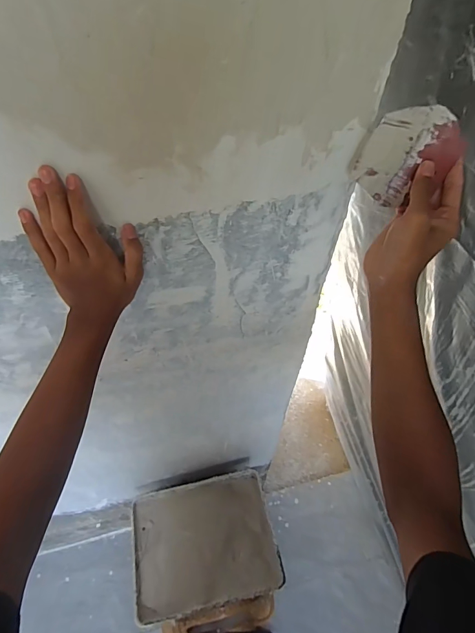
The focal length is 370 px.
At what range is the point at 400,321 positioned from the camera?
0.399 meters

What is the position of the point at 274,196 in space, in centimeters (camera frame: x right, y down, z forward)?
(4.0, -13.1, 40.6)

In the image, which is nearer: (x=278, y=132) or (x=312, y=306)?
(x=278, y=132)

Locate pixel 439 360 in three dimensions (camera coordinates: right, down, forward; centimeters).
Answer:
(29.9, 6.5, 56.0)

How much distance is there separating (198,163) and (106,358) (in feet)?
1.075

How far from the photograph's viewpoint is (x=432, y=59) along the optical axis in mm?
376

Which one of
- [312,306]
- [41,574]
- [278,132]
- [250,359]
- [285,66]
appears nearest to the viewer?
[285,66]

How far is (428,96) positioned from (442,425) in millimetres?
351

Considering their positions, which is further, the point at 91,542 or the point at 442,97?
the point at 91,542

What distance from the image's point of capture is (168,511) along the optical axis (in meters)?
0.998

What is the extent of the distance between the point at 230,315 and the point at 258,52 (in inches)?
12.98

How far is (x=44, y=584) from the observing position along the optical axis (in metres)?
1.255

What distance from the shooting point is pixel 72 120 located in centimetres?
30.3

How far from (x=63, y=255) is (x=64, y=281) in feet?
0.126

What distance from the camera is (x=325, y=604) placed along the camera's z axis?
122.7 centimetres

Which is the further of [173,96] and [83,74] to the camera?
[173,96]

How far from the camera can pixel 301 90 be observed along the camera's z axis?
12.84 inches

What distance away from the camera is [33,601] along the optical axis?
4.023ft

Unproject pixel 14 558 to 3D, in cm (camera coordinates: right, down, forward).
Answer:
(-21.4, 23.1, 36.0)

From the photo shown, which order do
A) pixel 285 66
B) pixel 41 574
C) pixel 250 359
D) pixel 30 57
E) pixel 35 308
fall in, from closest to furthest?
pixel 30 57, pixel 285 66, pixel 35 308, pixel 250 359, pixel 41 574

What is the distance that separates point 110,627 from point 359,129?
1.532 m

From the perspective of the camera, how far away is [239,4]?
271 mm

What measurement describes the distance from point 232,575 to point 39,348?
0.772 m
